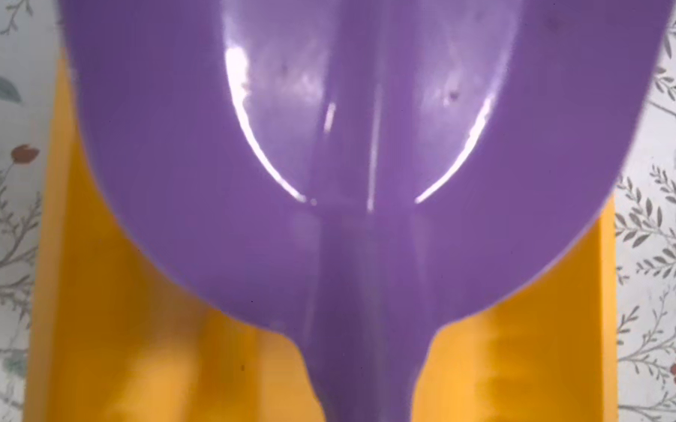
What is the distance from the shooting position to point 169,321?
183 mm

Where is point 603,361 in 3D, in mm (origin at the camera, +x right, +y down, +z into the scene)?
(83, 44, 149)

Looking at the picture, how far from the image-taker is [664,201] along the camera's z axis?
24.9 centimetres

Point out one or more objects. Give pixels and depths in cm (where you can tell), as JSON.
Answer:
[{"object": "purple shovel", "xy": [363, 52]}, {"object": "yellow-orange storage box", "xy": [524, 400], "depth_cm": 18.0}]

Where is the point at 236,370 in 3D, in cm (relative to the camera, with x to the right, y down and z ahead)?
(-3.4, 5.2, 16.8)

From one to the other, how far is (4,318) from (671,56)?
32.3 centimetres

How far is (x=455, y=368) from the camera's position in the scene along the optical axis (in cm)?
20.1

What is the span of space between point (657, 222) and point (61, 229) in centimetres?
25.4

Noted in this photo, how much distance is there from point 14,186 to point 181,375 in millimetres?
85

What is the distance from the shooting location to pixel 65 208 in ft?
0.421

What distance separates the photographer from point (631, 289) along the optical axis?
23.0 cm

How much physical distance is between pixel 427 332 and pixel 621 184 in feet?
0.679

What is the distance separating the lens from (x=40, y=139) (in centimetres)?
19.4

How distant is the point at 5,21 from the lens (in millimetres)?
202

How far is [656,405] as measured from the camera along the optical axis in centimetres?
21.9
